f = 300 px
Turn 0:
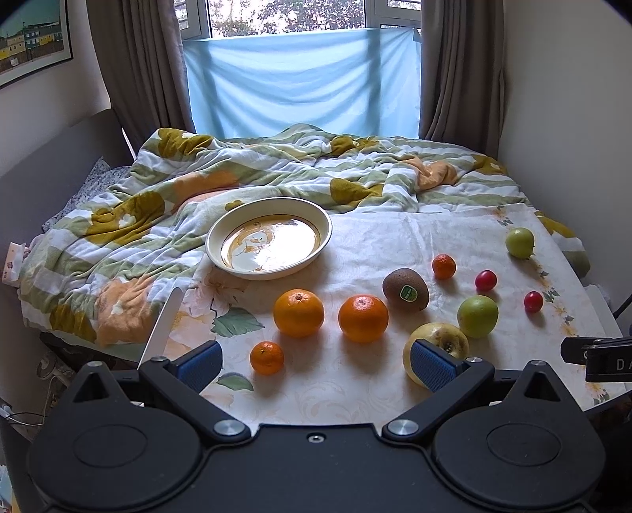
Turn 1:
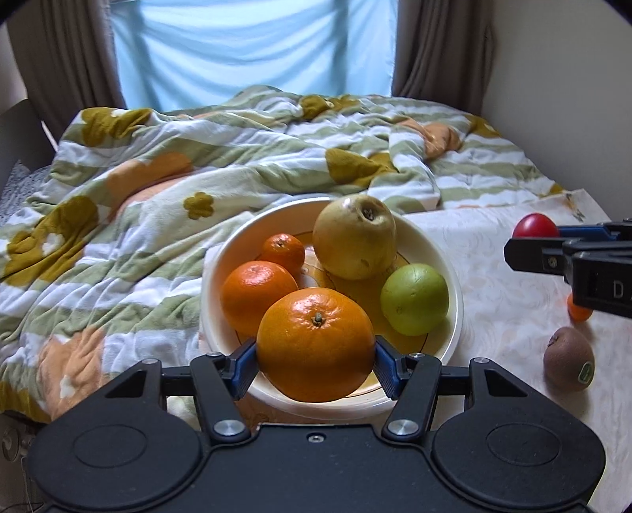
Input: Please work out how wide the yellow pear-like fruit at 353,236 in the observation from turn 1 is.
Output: ~6.6 cm
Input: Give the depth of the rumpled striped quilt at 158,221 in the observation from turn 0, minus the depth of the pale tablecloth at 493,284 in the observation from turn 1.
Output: 66.7 cm
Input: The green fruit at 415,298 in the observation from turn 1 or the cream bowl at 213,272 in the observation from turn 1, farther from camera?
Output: the cream bowl
